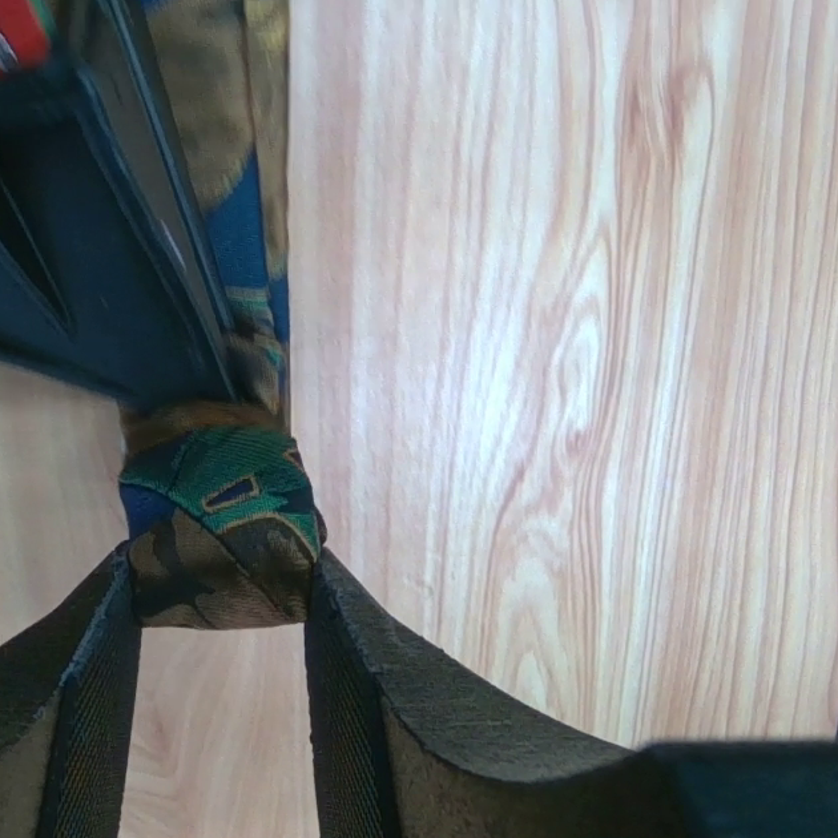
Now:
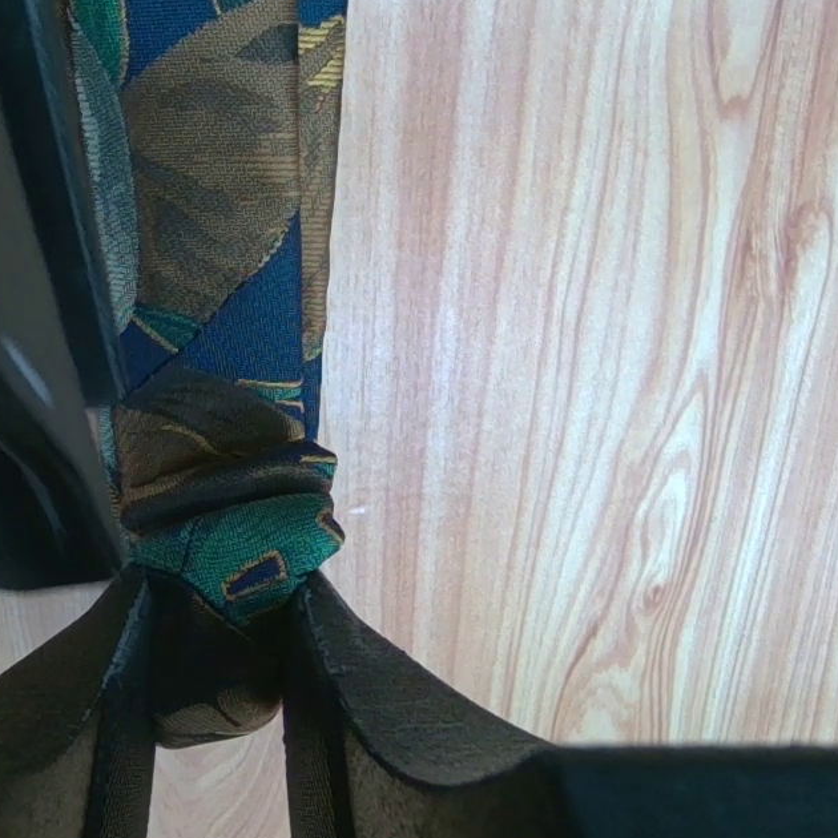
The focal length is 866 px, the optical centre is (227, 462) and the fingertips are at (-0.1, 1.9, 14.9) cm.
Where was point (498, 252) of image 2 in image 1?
[407, 108]
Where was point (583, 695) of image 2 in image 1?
[515, 540]
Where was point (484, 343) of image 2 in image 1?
[400, 189]
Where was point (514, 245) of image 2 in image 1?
[421, 102]
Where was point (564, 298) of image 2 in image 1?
[470, 150]
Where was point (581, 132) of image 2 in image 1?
out of view
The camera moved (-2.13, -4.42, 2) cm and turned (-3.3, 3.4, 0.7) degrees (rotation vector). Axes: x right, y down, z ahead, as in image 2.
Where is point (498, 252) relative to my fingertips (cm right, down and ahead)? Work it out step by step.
In image 1: (407, 108)
Lens distortion: small
Corrected for the turn = (407, 108) rotated by (3.3, -3.4, -0.7) degrees = (353, 50)
Parallax in y = 50 - 252 = -202 px
Pixels from centre = 50 - 462 = -412 px
Depth = (focal length · move down - pixels from centre · move ahead) / parallax = (866 · (-4.42) - (-412) · 2) / (-202) = (-3827.72 - (-824)) / (-202) = -3003.72 / (-202) = 14.9 cm
Right of the camera = (x - centre x) · depth / focal length = (498 - 227) · 14.9 / 866 = 4.7 cm
Down from the camera = (y - centre y) · depth / focal length = (252 - 462) · 14.9 / 866 = -3.6 cm
Offset = (right, down, depth) - fingertips = (4.7, -3.6, 14.9) - (-0.1, 1.9, 14.9) = (4.8, -5.5, 0.0) cm
Is that point where the fingertips would close? no
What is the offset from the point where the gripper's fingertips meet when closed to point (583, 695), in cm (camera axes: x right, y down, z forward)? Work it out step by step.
In image 1: (515, 540)
Lens distortion: small
Corrected for the turn = (515, 540) rotated by (3.3, -3.4, -0.7) degrees = (459, 486)
Parallax in y = 486 - 695 = -209 px
Pixels from centre = 486 - 462 = 24 px
Depth = (focal length · move down - pixels from centre · move ahead) / parallax = (866 · (-4.42) - 24 · 2) / (-209) = (-3827.72 - 48) / (-209) = -3875.72 / (-209) = 18.5 cm
Right of the camera = (x - centre x) · depth / focal length = (583 - 227) · 18.5 / 866 = 7.6 cm
Down from the camera = (y - centre y) · depth / focal length = (695 - 462) · 18.5 / 866 = 5.0 cm
Offset = (right, down, depth) - fingertips = (7.6, 5.0, 18.5) - (-0.1, 1.9, 14.9) = (7.7, 3.1, 3.6) cm
Is that point where the fingertips would close? no
